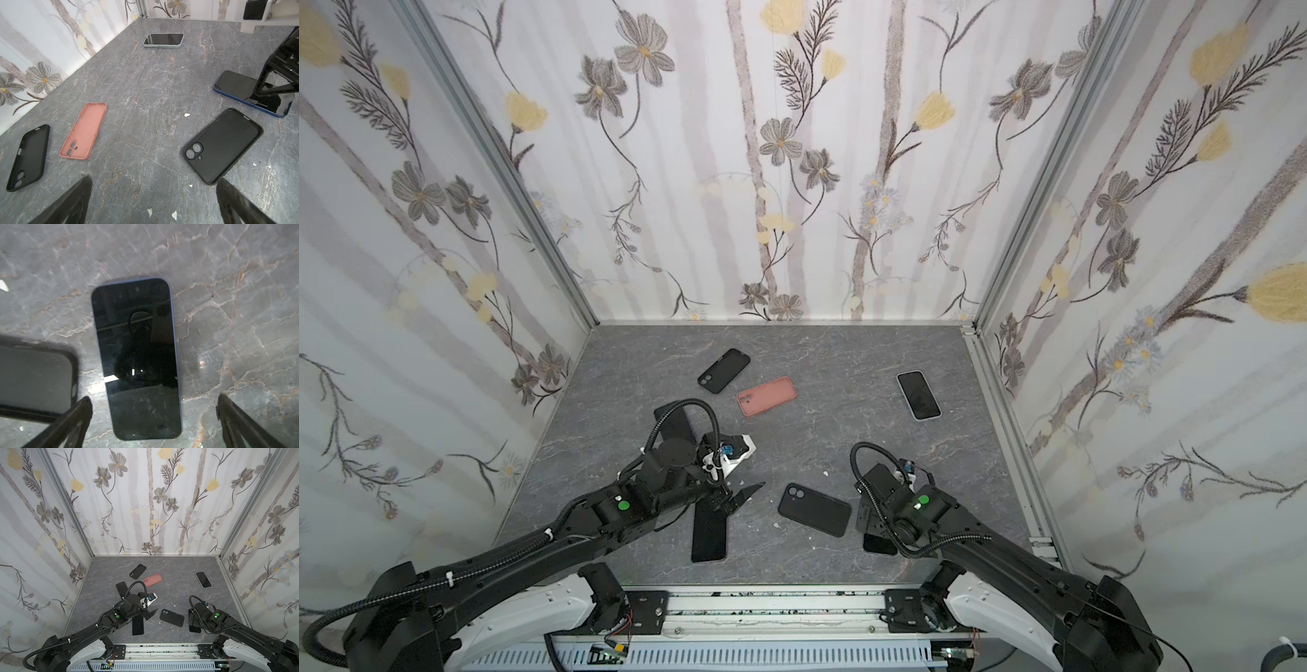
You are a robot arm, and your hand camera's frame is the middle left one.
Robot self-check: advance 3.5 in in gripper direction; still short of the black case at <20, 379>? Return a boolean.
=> False
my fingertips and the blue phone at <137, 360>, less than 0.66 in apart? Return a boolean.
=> False
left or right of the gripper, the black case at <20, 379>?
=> Left
